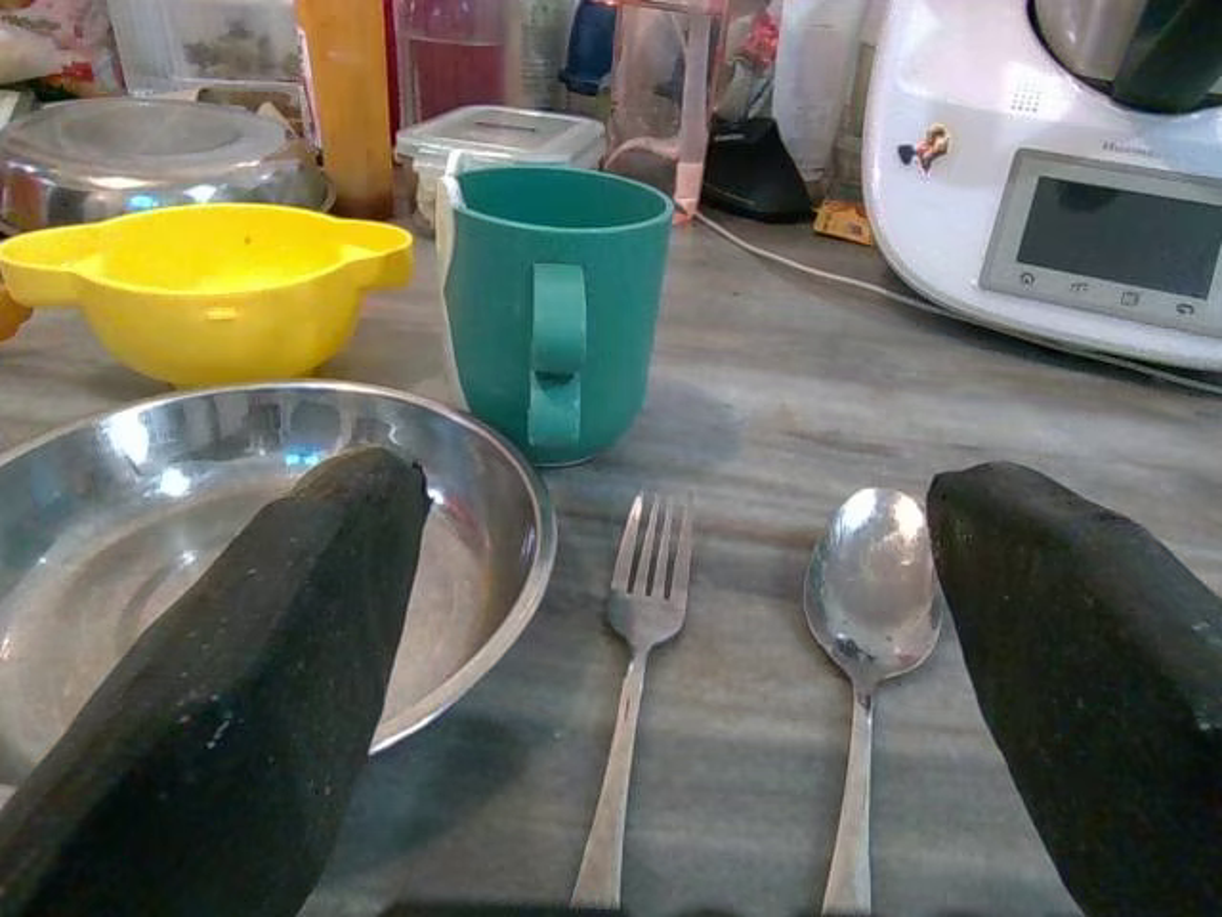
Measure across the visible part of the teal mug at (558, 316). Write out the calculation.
Real span: about 7.1 cm
Endpoints: (444, 300), (654, 330)
Span in pixels = sqrt((654 - 444)^2 + (330 - 300)^2) = 212 px
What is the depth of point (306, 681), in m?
0.066
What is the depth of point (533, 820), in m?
0.173
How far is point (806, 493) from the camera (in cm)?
29.0
